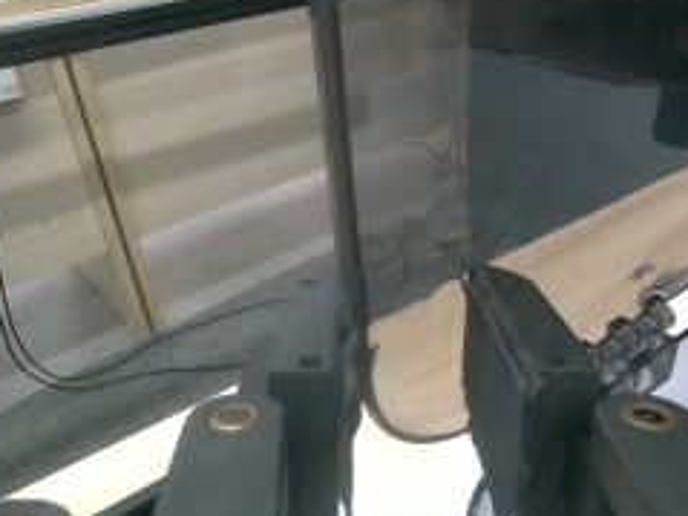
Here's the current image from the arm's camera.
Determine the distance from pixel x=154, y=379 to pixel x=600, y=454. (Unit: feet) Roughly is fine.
4
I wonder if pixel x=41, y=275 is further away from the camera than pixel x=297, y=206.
no
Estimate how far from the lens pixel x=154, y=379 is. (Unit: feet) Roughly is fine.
4
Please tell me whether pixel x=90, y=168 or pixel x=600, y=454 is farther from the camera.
pixel x=90, y=168
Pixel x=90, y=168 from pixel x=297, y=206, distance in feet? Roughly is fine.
3
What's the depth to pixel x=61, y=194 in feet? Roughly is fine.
4
